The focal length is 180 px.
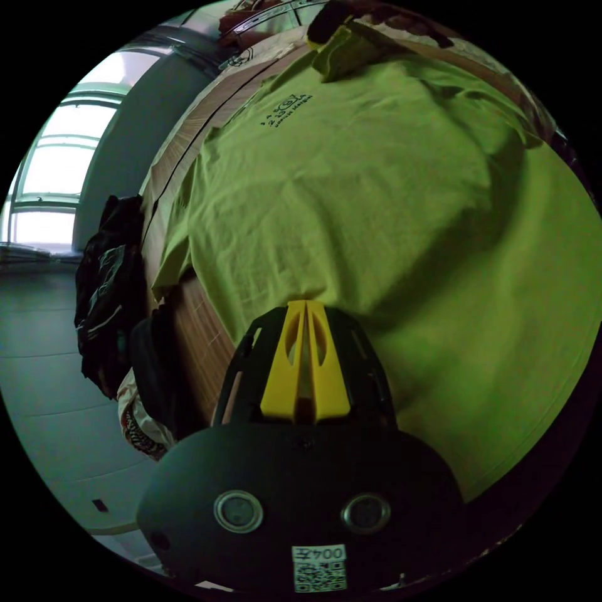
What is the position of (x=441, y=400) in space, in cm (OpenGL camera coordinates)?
(16.1, -10.8, -15.0)

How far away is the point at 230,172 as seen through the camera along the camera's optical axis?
12.45 inches

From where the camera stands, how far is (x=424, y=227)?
153 mm

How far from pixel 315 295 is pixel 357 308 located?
2.19 inches

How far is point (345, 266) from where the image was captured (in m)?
0.201

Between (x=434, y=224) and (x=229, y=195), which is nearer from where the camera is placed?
(x=434, y=224)

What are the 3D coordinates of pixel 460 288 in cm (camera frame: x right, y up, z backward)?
(17.4, 2.1, -14.8)

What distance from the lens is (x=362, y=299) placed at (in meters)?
0.195

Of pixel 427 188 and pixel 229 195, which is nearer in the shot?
pixel 427 188

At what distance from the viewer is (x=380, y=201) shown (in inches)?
6.88

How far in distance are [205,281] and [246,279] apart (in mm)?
94

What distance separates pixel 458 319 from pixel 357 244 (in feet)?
0.477

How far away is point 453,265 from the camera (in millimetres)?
148

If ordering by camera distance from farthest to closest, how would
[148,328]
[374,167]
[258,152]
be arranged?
[148,328] → [258,152] → [374,167]

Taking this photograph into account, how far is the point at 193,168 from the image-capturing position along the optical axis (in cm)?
39.6

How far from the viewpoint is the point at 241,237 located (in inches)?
11.42

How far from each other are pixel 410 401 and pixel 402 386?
0.023 m

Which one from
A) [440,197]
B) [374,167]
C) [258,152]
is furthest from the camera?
[258,152]

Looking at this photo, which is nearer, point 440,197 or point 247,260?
point 440,197

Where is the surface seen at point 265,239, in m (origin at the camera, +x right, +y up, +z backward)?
(-0.058, 0.105, -0.263)

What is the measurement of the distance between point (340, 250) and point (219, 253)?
23.7 centimetres

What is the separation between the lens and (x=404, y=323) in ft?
0.594

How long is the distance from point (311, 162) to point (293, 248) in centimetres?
14.3
